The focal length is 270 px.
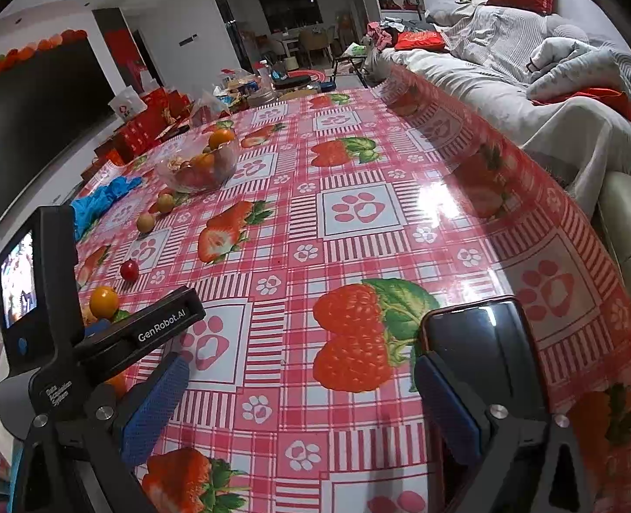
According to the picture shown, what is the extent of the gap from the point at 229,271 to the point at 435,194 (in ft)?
0.666

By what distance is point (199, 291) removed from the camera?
21.8 centimetres

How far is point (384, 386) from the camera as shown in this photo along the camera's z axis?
0.138 m

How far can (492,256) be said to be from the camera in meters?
0.176

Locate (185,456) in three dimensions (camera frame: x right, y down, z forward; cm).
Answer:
(-8.2, 12.7, 12.1)

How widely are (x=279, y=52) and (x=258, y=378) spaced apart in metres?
5.467

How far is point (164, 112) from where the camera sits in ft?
6.777

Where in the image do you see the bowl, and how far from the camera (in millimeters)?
(198, 163), 292 millimeters

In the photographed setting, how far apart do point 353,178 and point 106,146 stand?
2216 mm

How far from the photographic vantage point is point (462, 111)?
24.2cm

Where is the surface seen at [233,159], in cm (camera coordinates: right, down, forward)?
(-10.7, -13.1, 33.1)

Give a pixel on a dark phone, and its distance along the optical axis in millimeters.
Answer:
(482, 351), 125 millimeters

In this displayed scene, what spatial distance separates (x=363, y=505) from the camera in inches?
3.67

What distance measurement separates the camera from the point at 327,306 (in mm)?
182

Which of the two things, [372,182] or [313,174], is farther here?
[313,174]

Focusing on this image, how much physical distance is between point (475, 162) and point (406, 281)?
0.529 ft

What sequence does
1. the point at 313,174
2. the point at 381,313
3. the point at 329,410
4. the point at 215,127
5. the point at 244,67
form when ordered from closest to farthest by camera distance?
the point at 329,410 → the point at 381,313 → the point at 313,174 → the point at 215,127 → the point at 244,67

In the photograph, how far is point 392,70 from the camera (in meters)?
0.449

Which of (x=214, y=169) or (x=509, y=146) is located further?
(x=214, y=169)

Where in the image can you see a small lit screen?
(19, 281)
